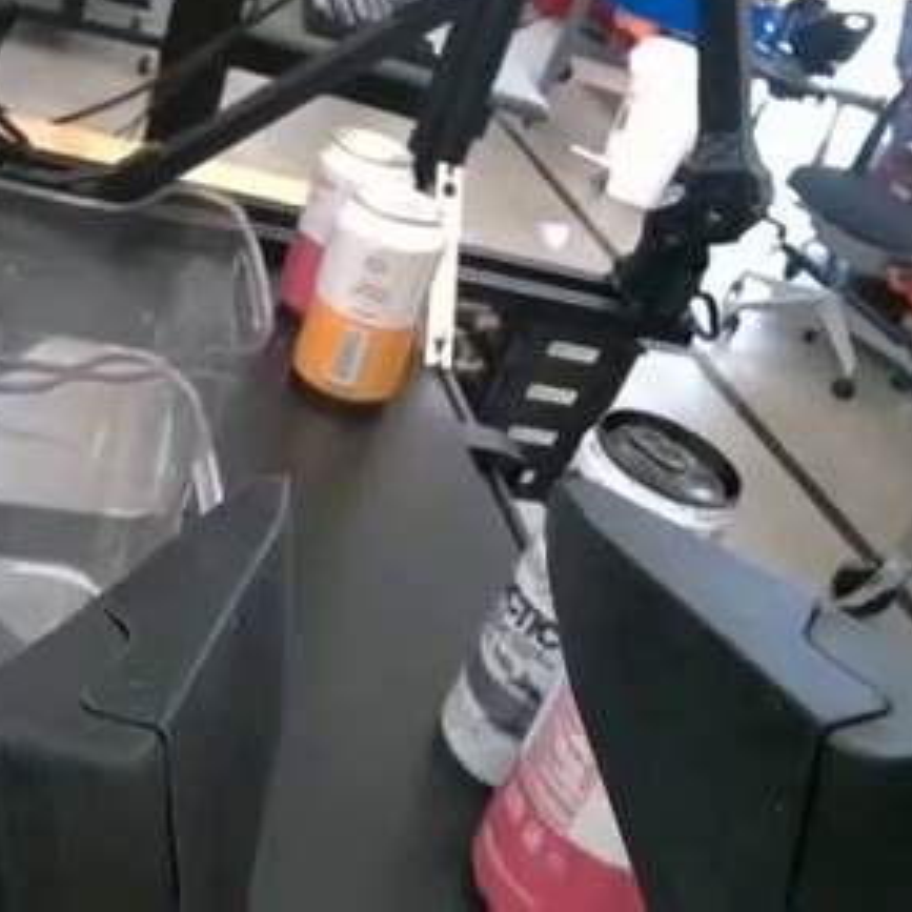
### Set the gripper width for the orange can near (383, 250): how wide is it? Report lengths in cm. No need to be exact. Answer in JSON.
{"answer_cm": 7}

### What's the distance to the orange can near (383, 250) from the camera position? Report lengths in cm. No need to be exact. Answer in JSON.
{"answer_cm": 62}

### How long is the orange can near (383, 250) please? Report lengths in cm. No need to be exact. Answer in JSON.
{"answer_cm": 15}

